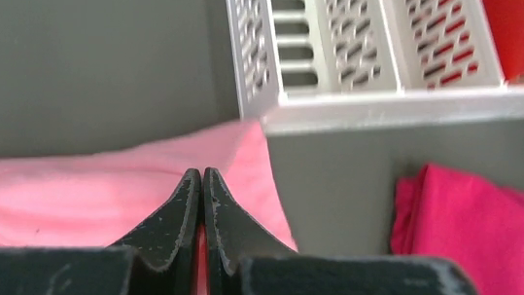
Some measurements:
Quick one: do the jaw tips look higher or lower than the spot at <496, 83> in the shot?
Lower.
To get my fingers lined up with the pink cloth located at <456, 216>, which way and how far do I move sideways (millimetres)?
191 mm right.
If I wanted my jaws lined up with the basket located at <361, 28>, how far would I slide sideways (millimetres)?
116 mm right.
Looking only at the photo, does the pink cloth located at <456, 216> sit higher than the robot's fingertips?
No.
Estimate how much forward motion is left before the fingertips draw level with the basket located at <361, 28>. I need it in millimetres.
159 mm.
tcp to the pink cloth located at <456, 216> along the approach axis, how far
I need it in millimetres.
52 mm.
